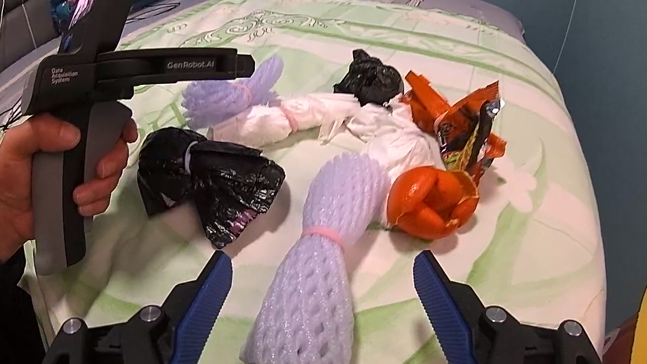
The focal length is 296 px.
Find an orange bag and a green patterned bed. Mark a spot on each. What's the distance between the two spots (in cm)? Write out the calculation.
Orange bag: at (434, 205), depth ≈ 17.5 cm
Green patterned bed: at (535, 228), depth ≈ 17.9 cm
Gap in the image plane ≈ 9.5 cm
Depth gap = 17.9 - 17.5 = 0.4 cm
Total distance = √(gap in the image plane² + depth gap²) = √(9.5² + 0.4²) = 9.5 cm
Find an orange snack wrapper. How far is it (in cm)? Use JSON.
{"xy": [462, 123], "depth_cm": 21.5}
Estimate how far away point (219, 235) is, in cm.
18.0
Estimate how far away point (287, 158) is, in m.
0.25
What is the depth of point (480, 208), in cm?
19.8
